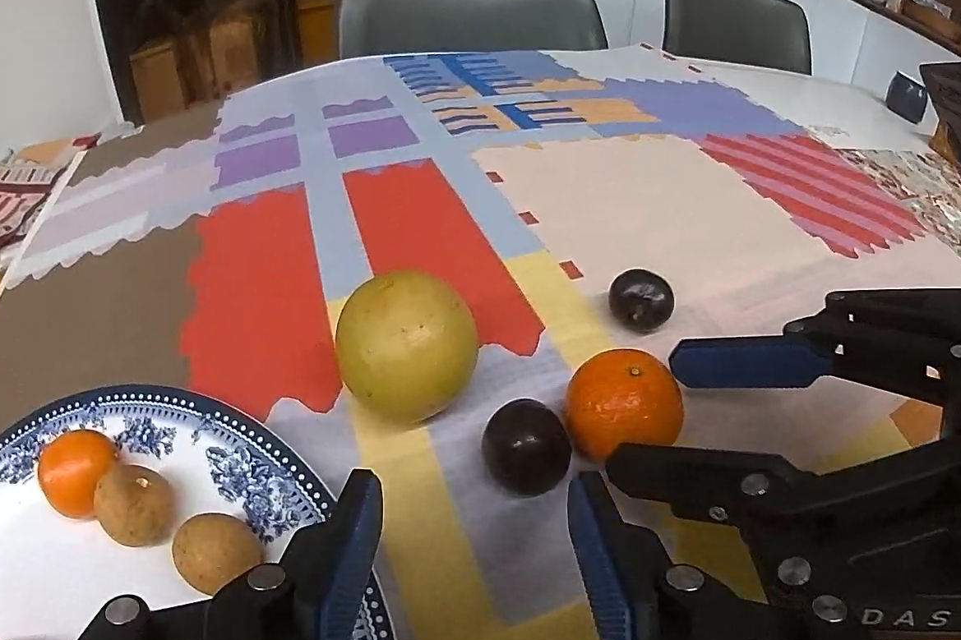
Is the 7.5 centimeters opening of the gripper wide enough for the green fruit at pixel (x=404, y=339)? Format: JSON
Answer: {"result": true}
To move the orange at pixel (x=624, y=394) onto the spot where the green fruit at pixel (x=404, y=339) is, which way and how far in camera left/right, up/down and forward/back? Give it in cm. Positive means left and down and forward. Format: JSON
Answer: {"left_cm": 6.6, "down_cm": -1.7, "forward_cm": 0.3}
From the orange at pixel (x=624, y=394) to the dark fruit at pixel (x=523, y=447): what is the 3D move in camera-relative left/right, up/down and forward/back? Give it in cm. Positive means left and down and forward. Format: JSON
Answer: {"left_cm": 3.1, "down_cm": 1.5, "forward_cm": -0.1}
